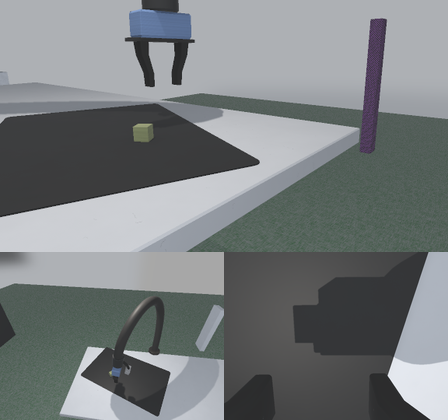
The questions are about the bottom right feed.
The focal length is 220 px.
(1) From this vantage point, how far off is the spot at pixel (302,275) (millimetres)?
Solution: 169 millimetres.
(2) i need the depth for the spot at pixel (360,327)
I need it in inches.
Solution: Looks like 7.0 inches.
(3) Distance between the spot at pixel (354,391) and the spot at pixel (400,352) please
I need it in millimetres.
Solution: The distance is about 52 millimetres.
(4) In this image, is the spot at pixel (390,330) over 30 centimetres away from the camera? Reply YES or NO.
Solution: NO.
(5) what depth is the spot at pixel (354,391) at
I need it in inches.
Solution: The camera is 7.5 inches from the spot at pixel (354,391).
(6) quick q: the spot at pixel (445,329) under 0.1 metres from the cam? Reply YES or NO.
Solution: NO.
